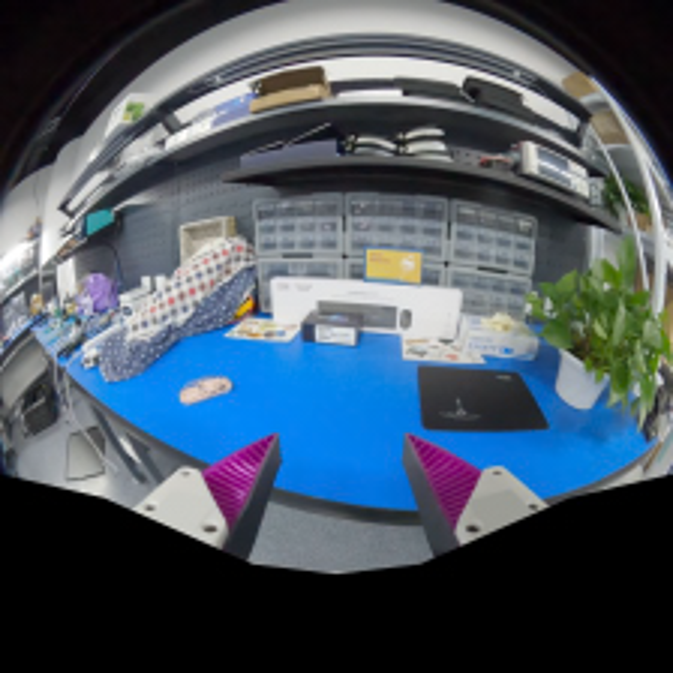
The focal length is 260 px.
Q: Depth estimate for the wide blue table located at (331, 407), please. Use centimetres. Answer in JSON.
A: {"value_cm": 44.0}
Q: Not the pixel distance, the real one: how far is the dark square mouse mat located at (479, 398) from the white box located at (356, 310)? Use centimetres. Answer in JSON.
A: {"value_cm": 39.9}
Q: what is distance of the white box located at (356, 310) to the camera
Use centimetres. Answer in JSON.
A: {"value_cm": 71.6}
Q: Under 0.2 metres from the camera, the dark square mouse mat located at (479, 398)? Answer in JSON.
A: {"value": false}
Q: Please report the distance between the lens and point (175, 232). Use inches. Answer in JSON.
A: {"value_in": 39.8}
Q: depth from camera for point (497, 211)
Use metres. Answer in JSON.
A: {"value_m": 0.566}
